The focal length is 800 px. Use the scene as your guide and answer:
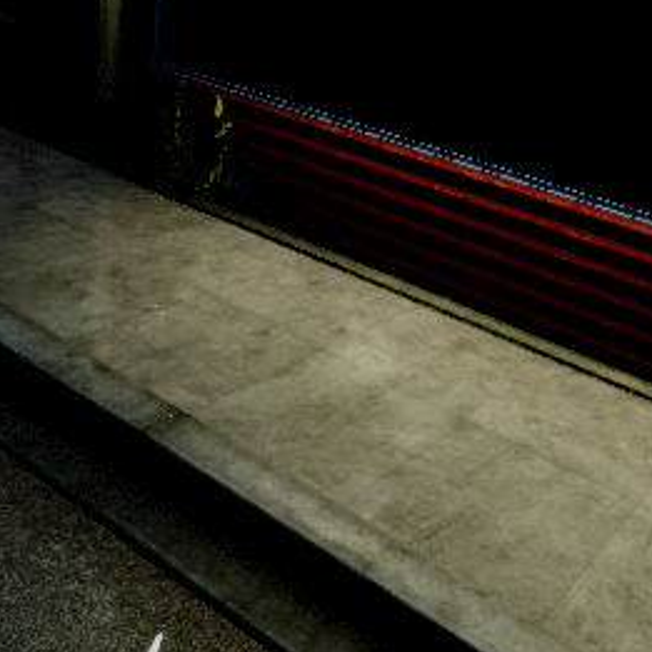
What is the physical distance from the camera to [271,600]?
333cm

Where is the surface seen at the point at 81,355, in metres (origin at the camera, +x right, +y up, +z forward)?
(-1.42, -0.19, 4.50)

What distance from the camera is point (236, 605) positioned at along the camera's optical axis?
3259mm

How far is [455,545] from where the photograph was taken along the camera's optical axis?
143 inches

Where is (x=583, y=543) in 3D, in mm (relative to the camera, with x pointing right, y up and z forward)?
(1212, -1058, 3845)

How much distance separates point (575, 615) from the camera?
336 centimetres

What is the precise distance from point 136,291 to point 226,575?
8.62 feet

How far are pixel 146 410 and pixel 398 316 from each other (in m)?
2.37

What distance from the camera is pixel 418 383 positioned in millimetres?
5028

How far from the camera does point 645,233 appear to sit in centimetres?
576

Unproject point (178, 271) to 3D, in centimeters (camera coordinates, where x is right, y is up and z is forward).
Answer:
(-110, 37, 595)

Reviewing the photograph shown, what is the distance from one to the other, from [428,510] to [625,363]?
2766mm

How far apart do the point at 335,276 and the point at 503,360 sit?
60.5 inches

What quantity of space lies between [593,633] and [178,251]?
4.20 meters

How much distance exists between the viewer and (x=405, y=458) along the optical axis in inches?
166

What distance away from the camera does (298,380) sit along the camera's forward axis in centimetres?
477

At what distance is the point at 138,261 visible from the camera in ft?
19.6
